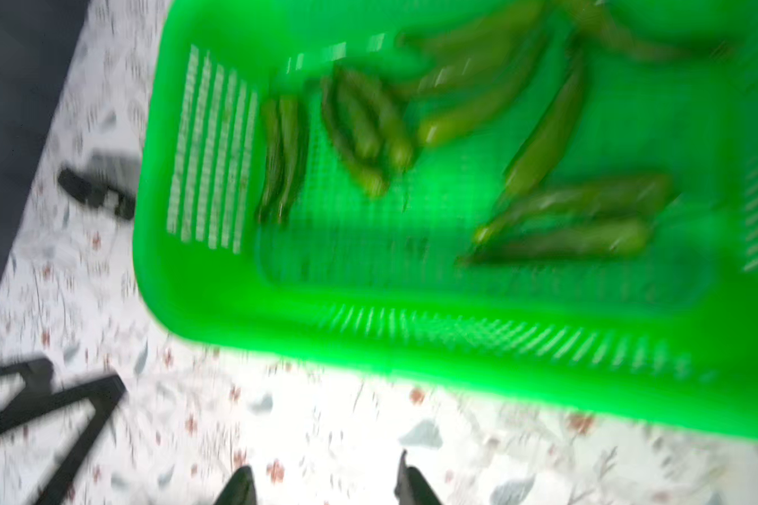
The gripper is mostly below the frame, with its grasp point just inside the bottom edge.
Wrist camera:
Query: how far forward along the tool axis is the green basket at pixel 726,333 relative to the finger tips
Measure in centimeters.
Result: 9.5 centimeters.
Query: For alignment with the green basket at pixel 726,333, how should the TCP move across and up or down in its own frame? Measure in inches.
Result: Right 7.7 inches, then down 0.9 inches.
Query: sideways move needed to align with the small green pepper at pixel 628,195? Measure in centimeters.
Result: Right 16.8 centimeters.
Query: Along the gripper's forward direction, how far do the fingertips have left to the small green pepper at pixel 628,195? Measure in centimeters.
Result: 15.1 centimeters.
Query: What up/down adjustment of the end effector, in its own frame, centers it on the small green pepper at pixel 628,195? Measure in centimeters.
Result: Up 2.8 centimeters.
